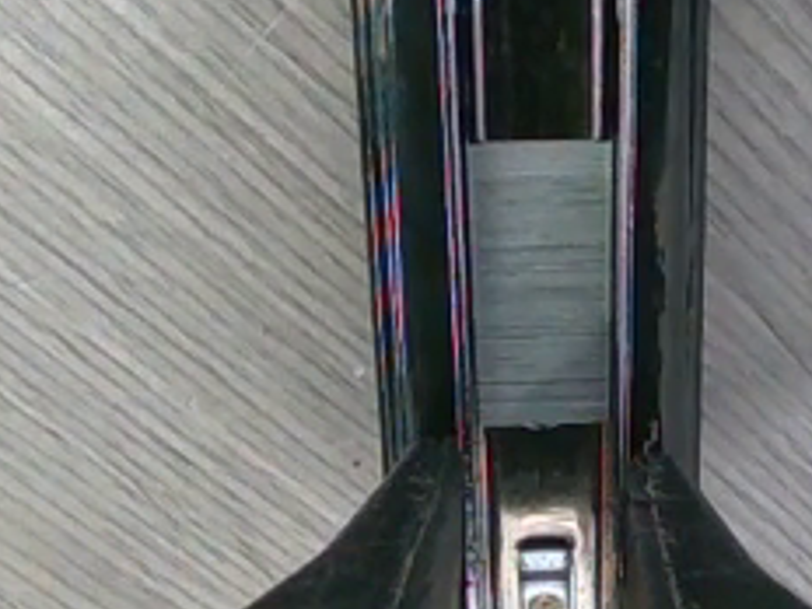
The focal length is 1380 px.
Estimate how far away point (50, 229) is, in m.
0.143
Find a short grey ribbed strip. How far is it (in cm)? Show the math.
Pixel: (544, 292)
Opposite edges: (540, 141), (540, 425)
Size in the image = 425 - 141 = 284 px
Actual size ≈ 2.7 cm
Depth = focal length * actual size / size in the image = 1380 * 2.7 / 284 = 13.1 cm
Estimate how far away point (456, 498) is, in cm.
12.4
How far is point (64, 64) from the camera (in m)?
0.135
